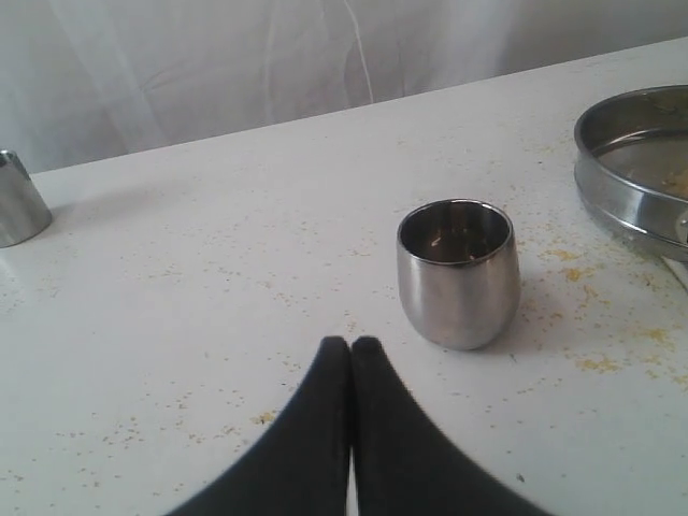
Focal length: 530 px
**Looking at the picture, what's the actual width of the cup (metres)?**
0.069

